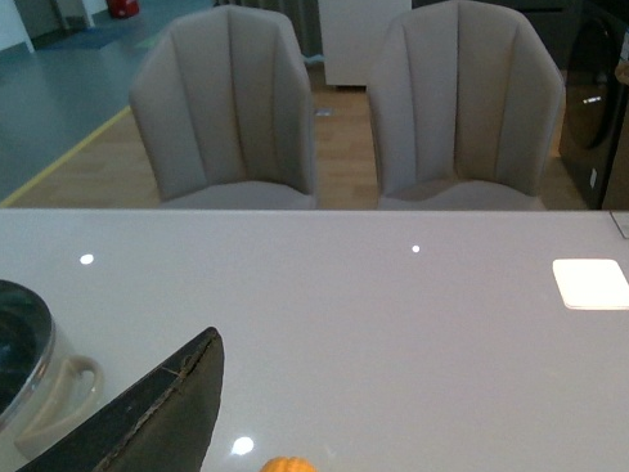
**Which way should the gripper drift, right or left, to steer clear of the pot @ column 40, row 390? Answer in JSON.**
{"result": "right"}

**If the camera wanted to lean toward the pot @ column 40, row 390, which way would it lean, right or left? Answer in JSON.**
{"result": "left"}

